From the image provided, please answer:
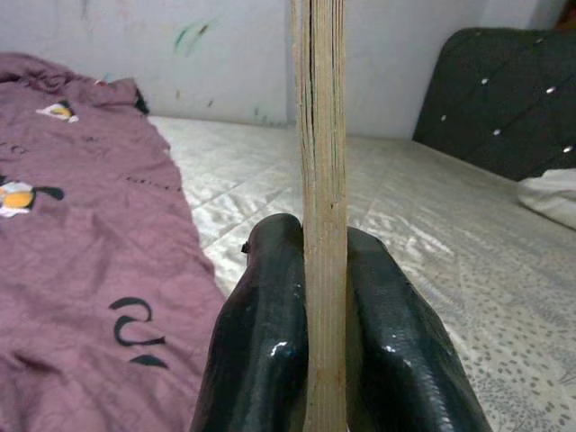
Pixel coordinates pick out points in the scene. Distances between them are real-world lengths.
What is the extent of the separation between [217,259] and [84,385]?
11.56 inches

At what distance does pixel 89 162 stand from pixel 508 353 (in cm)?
75.0

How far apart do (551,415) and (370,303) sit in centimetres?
43.8

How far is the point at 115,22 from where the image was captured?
1111mm

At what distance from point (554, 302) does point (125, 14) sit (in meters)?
1.314

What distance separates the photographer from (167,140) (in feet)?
3.296

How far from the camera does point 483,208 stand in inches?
39.58

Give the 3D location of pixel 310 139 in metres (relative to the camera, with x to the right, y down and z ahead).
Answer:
(0.004, -0.015, 0.071)

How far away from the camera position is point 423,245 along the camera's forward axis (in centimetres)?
69.2

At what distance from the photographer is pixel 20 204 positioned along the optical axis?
1.684ft

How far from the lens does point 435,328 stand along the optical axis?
0.060 meters

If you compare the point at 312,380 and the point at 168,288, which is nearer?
the point at 312,380

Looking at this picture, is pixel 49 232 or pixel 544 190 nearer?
pixel 49 232

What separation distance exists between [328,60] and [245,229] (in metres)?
0.554

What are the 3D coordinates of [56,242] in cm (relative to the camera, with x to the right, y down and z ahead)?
(-28.4, 3.4, 43.8)

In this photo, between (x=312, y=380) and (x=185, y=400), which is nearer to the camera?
(x=312, y=380)

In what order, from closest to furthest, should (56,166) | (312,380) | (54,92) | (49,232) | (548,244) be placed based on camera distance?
1. (312,380)
2. (49,232)
3. (56,166)
4. (548,244)
5. (54,92)

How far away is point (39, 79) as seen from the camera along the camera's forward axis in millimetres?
1001

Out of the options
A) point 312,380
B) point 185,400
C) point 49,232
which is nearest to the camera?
point 312,380

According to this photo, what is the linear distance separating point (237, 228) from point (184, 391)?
1.157 feet

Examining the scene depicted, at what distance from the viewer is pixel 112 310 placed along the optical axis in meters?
0.338

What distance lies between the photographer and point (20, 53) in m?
1.026

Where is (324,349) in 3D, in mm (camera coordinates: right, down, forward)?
(6, 25, 68)
